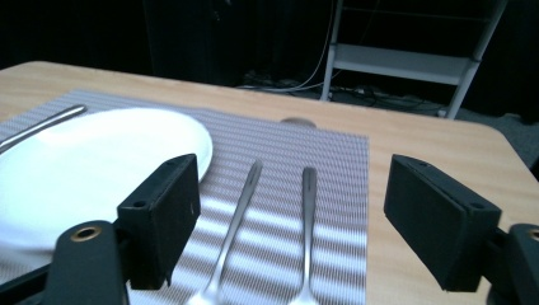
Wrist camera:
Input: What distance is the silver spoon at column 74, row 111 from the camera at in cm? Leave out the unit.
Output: 36.8
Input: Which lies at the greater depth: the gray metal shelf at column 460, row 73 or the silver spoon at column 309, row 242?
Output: gray metal shelf
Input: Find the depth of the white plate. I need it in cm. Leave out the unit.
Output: 26.7
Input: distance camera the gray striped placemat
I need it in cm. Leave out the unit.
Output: 19.9
